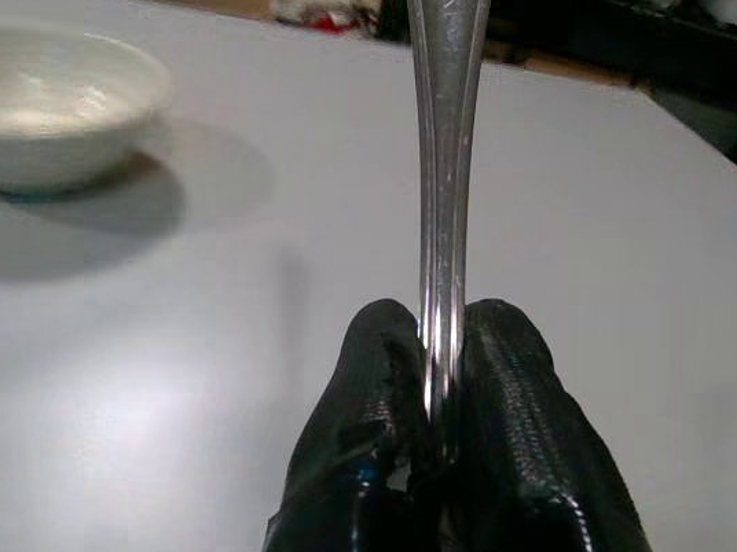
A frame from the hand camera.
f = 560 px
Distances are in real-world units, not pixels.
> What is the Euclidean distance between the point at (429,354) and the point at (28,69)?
39.6 cm
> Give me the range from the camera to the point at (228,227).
34.5 cm
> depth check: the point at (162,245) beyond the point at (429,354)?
yes
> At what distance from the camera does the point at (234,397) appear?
24.8 cm
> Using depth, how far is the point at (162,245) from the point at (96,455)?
13.7 cm
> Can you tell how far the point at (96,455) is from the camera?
21.6 cm
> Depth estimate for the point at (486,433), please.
6.6 cm
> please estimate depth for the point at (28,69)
37.2 cm
